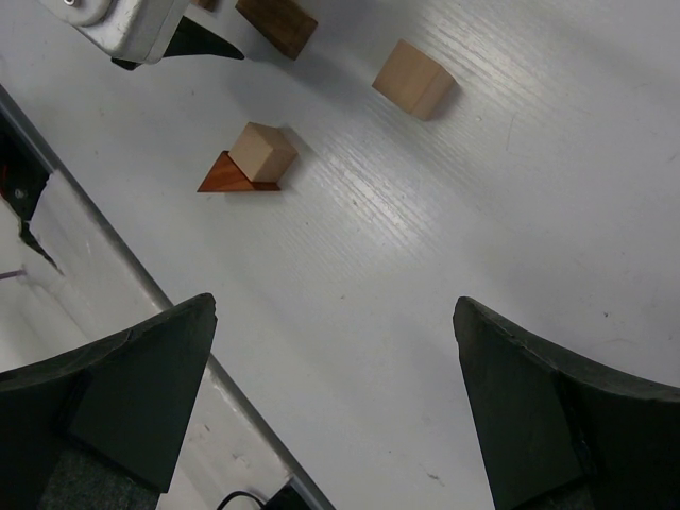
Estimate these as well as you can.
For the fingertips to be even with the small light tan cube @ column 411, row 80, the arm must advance 0.136 meters.
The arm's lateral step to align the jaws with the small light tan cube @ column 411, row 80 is 0.038 meters right.
